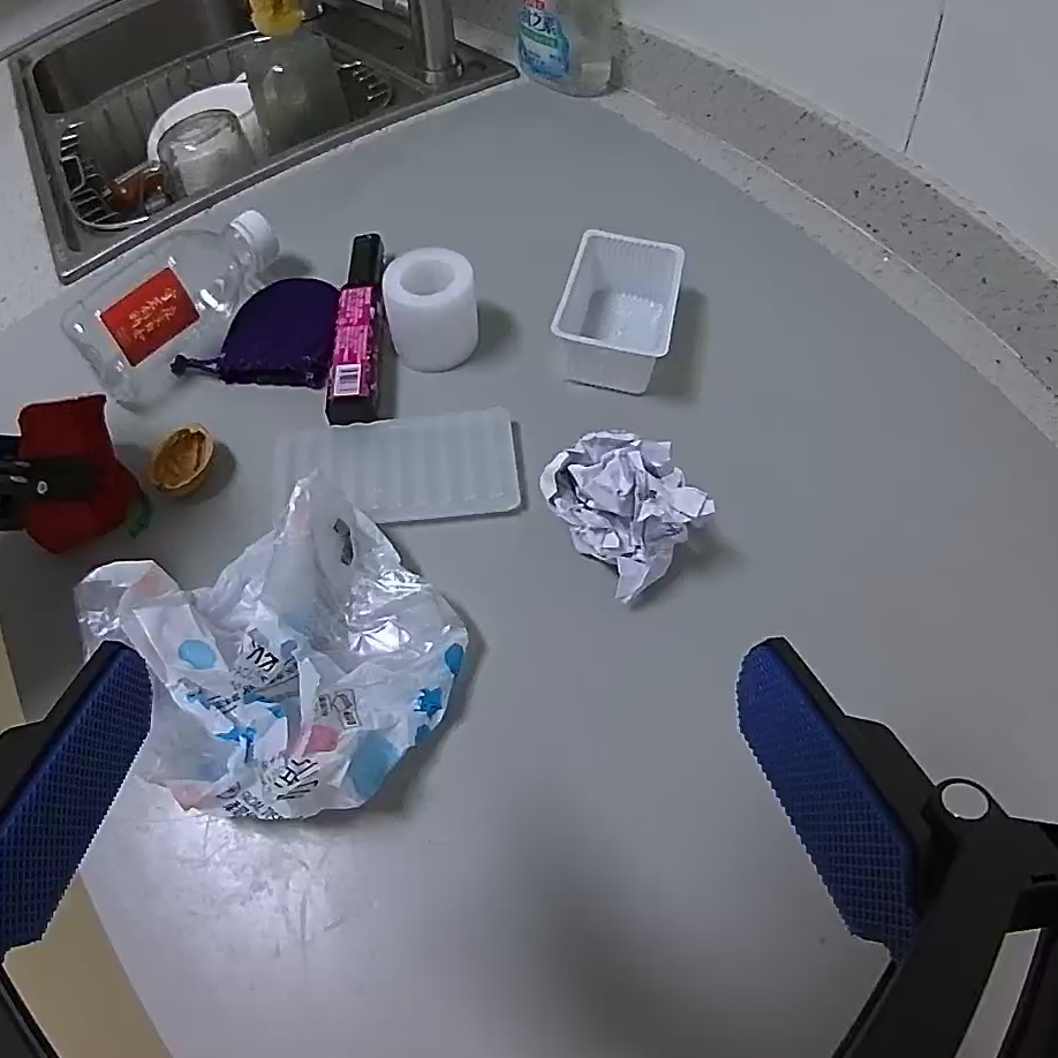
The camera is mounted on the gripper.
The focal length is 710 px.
> Suppose the image were accidentally flipped left-to-right. On which side of centre would the crumpled printed plastic bag @ (289, 688) then be, right or left?
Right.
> To swap the places of the purple cloth pouch and the white foam cylinder @ (432, 308), which way in the image must the purple cloth pouch move, right or left?
Right.
> Would the left arm have the shorter reach to the purple cloth pouch, if arms stood at the photo's left and right edges?
Yes.
> If the crumpled printed plastic bag @ (289, 688) were slid sideways to the nearer side edge of the photo, which edge would it reach, left or right?
Left.
